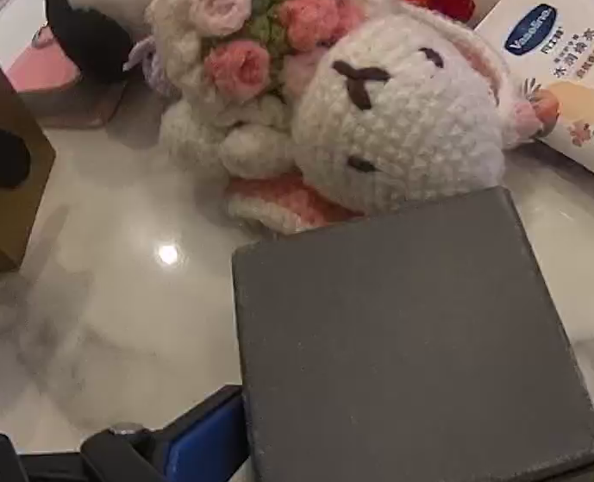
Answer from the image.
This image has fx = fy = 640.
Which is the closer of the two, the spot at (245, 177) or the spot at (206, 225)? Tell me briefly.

The spot at (245, 177) is nearer.

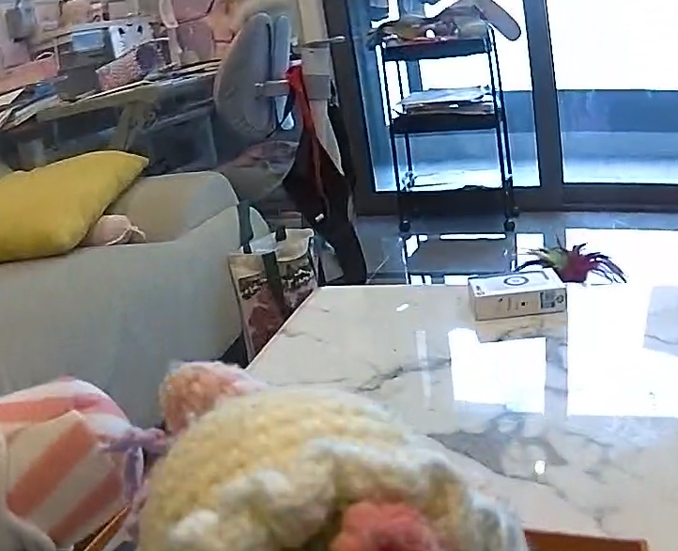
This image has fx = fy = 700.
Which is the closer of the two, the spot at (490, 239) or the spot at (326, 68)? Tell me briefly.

The spot at (326, 68) is nearer.

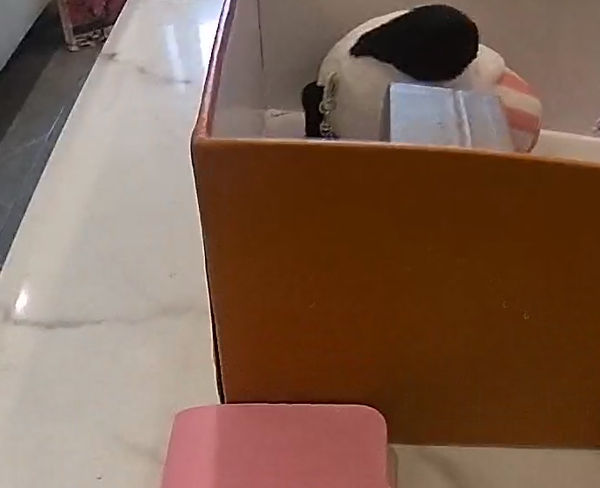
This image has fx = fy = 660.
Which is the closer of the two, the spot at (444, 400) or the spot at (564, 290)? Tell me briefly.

The spot at (564, 290) is nearer.

